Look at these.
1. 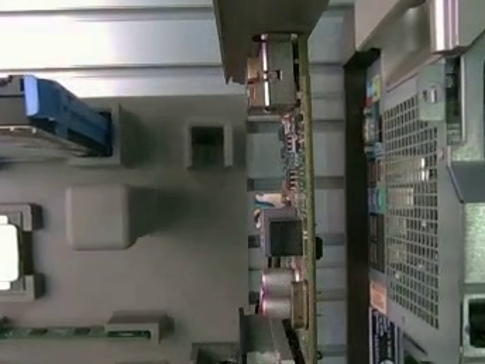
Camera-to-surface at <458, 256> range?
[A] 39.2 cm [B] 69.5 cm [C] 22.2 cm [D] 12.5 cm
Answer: C
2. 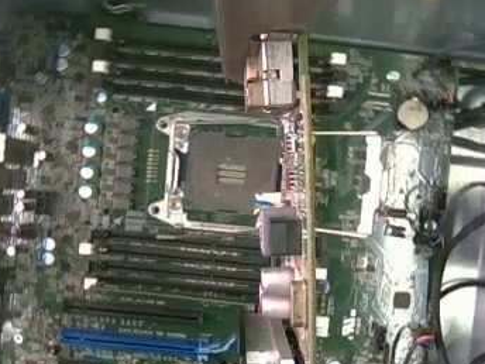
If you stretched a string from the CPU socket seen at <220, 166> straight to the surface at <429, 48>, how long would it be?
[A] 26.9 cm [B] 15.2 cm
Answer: B
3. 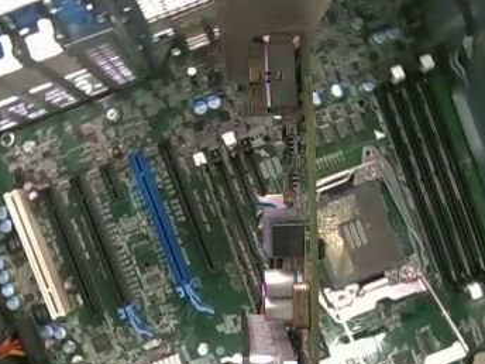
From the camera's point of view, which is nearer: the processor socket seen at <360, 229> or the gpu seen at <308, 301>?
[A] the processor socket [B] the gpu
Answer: B
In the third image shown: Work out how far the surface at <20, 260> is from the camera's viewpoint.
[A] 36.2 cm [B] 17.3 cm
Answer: A
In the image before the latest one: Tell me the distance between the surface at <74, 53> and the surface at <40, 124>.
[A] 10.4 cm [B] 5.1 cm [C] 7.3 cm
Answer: B
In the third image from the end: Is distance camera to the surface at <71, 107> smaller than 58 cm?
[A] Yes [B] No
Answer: A
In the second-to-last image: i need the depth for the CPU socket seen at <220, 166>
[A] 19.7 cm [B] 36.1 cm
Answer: B
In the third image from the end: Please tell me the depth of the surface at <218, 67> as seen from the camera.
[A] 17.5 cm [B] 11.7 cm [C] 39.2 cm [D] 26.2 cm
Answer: C
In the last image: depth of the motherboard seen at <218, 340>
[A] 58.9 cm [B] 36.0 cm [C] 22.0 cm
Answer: B
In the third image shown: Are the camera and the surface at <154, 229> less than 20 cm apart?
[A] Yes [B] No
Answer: B
